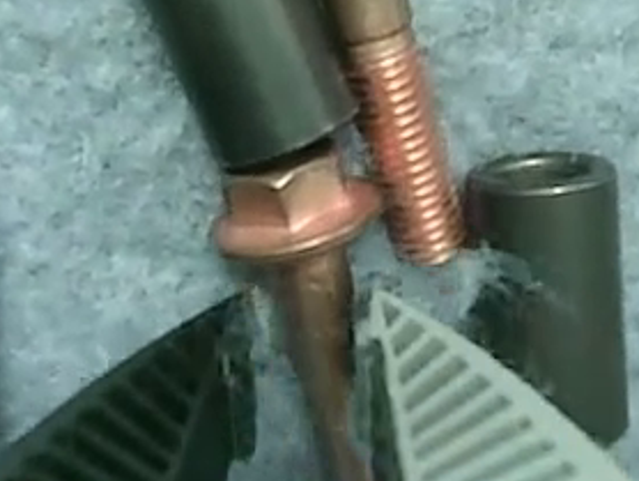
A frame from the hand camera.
Q: From where this photo was taken, how far away is the spot at column 435, row 84?
[A] 21.7 in [B] 5.0 in [C] 10.4 in [D] 45.3 in
A: B
Q: Depth of the spot at column 430, row 222 from the viewer?
[A] 3.5 in [B] 7.1 in [C] 4.9 in
A: C
Q: Give me the range from the camera to the spot at column 19, row 339.
[A] 2.5 in [B] 5.1 in
A: B
Q: Estimate the camera's range to the spot at column 548, row 254.
[A] 7.9 in [B] 4.7 in
A: B
